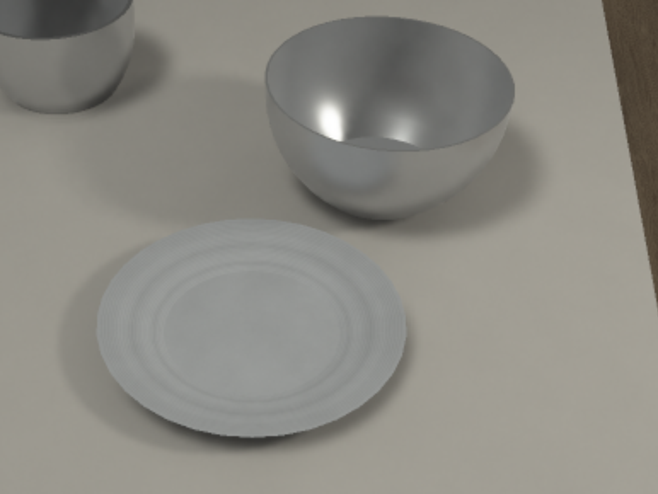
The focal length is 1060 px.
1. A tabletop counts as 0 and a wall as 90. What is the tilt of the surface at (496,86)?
84 deg
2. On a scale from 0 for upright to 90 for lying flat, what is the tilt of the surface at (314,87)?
23 deg
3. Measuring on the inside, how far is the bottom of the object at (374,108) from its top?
10.4 cm
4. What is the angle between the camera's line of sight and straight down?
49 deg
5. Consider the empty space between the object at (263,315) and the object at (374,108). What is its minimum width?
3.0 cm
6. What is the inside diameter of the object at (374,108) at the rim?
20.9 cm
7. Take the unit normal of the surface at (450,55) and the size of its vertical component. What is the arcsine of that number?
6 deg
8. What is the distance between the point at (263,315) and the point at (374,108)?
29.0 cm
